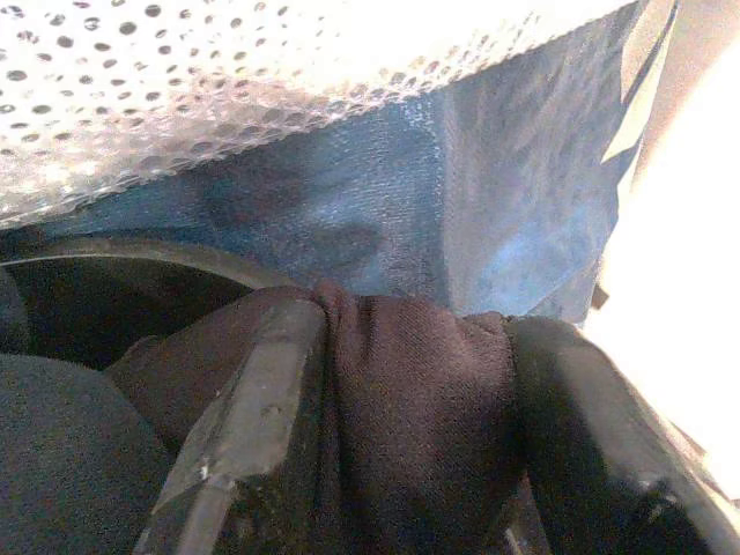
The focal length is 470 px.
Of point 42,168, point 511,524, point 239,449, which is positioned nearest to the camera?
point 239,449

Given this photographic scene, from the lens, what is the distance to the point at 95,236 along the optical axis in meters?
0.163

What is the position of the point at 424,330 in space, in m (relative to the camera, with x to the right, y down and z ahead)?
(0.010, 0.010, 0.089)

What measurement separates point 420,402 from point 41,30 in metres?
0.114

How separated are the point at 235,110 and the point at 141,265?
0.197 ft

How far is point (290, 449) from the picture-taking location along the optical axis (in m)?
0.060

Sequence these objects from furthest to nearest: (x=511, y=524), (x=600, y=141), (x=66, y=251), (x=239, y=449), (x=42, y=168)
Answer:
1. (x=600, y=141)
2. (x=66, y=251)
3. (x=42, y=168)
4. (x=511, y=524)
5. (x=239, y=449)

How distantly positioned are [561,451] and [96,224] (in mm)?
162

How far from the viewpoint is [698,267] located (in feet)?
1.473

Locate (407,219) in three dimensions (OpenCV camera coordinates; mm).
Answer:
(19, -32, 263)

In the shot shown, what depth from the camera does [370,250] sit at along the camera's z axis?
0.858 ft

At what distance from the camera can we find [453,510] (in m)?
0.077

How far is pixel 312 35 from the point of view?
0.435 ft

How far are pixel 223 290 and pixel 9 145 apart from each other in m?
0.068

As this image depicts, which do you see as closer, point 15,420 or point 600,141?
point 15,420

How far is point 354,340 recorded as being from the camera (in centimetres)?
8.9

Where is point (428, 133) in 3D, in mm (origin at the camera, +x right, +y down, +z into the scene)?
(26, -69, 226)

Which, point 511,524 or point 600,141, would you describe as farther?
point 600,141

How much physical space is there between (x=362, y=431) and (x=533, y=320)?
0.037m

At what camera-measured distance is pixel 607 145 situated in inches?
14.82

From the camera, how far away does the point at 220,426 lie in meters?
0.061

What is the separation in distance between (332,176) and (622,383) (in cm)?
16.6

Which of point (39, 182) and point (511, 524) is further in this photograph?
point (39, 182)
